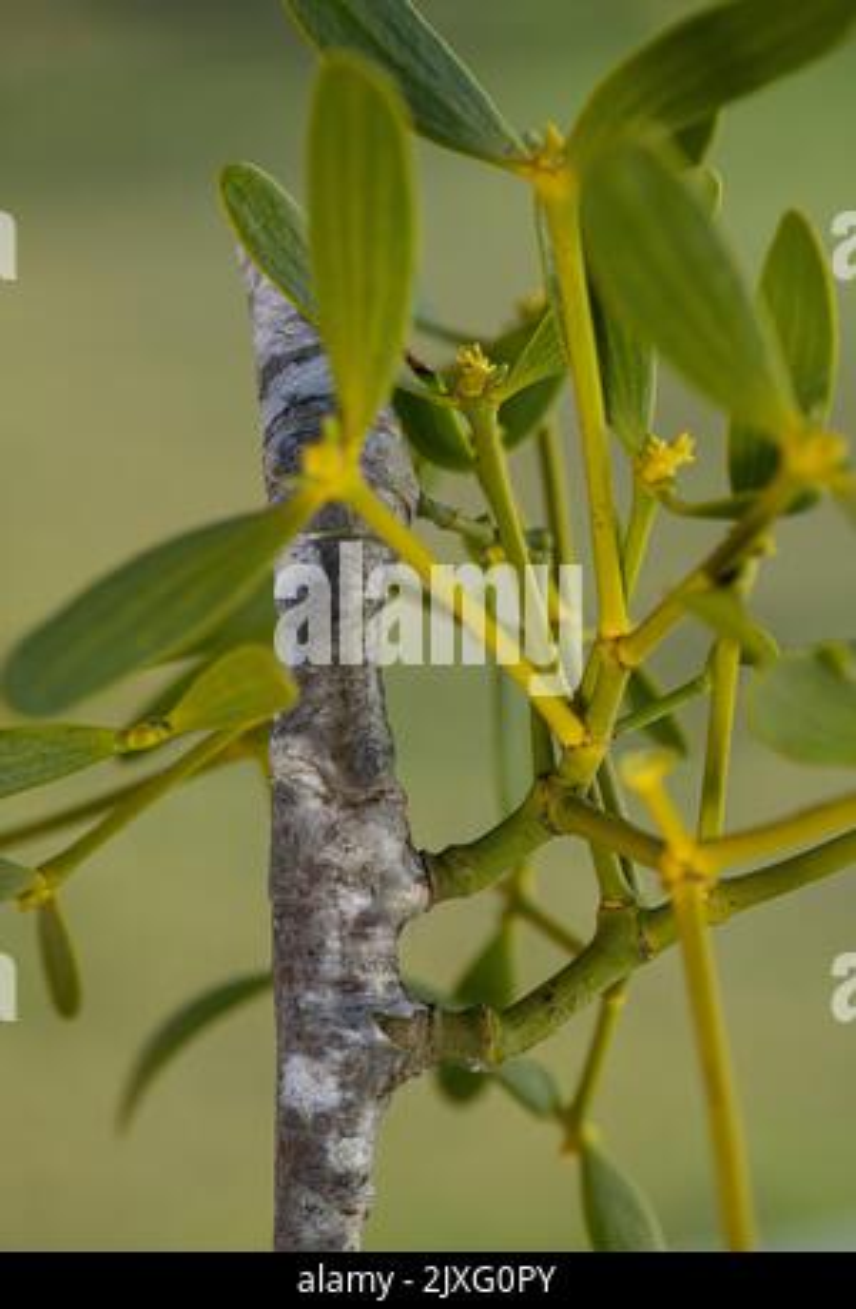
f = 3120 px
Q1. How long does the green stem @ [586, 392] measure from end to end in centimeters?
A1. roughly 6 centimeters

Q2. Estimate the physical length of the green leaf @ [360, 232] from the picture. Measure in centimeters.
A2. roughly 4 centimeters

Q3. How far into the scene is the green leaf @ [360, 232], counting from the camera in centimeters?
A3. roughly 36 centimeters

